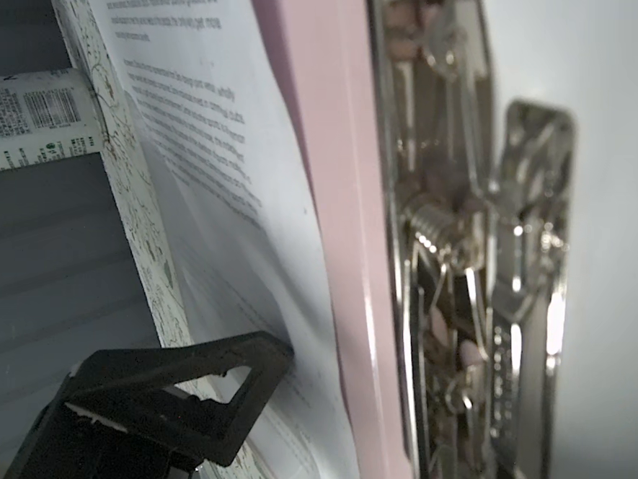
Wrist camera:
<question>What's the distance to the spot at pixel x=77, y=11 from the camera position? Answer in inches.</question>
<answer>Roughly 13.9 in from the viewpoint.</answer>
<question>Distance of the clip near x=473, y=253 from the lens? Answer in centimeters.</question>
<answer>The camera is 7.1 cm from the clip near x=473, y=253.</answer>
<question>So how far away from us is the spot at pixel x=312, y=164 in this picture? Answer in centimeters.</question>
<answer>10.3 cm.</answer>
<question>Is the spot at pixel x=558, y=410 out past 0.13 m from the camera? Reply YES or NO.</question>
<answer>NO</answer>
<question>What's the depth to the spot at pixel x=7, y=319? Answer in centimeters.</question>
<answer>Depth: 56.5 cm.</answer>
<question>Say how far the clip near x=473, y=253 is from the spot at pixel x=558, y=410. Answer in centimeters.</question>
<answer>~2.5 cm</answer>
